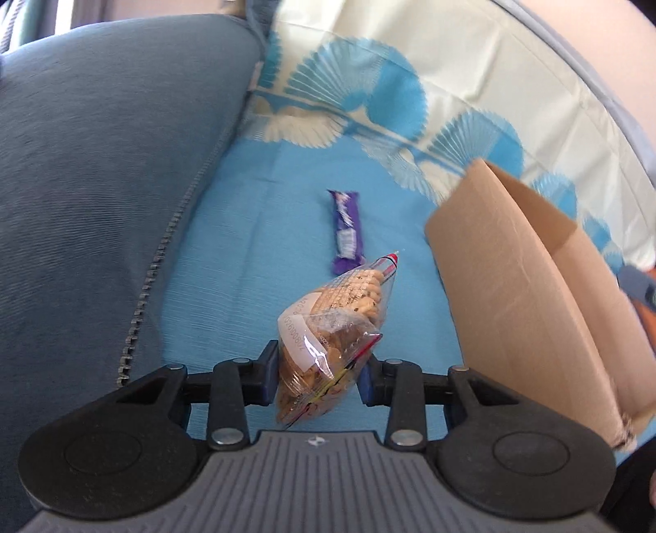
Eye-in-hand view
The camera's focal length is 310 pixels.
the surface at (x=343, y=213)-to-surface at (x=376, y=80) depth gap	138 mm.
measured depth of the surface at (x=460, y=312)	297 mm.
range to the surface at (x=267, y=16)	368 mm.
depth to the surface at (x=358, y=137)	500 mm.
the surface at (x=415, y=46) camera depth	418 mm.
